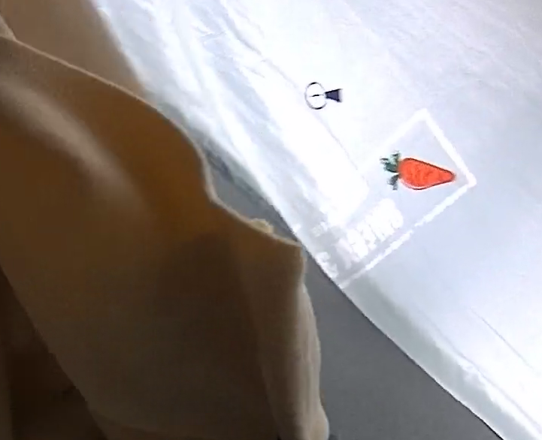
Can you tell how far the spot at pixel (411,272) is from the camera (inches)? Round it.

22

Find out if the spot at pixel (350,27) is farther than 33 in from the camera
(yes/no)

No.

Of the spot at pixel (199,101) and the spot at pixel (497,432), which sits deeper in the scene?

spot at pixel (199,101)

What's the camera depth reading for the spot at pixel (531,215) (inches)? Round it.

18

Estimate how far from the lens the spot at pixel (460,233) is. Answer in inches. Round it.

20

